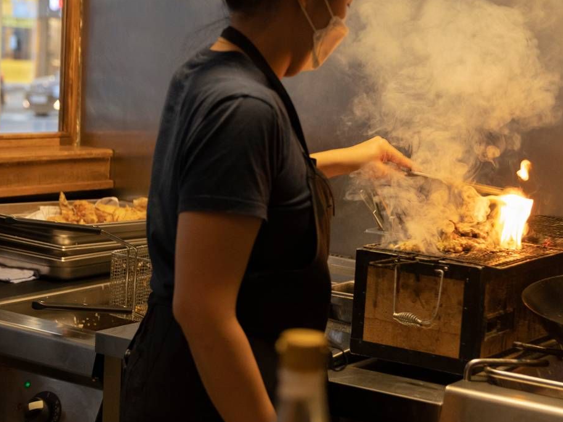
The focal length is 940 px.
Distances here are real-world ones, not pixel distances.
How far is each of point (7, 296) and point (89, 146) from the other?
0.95m

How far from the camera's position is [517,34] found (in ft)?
8.03

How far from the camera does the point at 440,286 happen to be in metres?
1.75

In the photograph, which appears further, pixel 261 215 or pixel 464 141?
pixel 464 141

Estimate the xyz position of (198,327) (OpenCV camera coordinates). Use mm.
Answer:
(-121, 170, 1381)

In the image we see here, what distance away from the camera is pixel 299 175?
4.94 ft

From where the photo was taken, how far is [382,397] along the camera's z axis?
175 cm

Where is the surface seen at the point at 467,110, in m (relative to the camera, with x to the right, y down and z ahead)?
(0.50, -0.27, 2.48)

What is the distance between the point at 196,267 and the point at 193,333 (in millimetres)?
109

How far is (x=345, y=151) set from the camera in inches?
81.9

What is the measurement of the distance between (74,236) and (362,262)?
1.22 m

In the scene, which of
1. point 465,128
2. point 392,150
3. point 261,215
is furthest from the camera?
point 465,128

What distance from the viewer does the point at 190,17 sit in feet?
10.2

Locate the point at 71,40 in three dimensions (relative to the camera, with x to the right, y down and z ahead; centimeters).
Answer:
(-75, -61, 339)

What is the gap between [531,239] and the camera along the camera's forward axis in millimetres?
2036

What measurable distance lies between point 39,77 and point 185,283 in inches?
87.7

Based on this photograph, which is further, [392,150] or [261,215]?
[392,150]

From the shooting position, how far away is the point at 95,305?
2589 millimetres

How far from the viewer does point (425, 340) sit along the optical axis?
1799mm

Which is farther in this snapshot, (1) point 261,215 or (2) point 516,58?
(2) point 516,58

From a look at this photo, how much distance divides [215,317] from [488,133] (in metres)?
1.34

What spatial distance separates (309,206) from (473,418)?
507 millimetres

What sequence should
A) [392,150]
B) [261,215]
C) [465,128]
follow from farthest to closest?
[465,128] > [392,150] > [261,215]
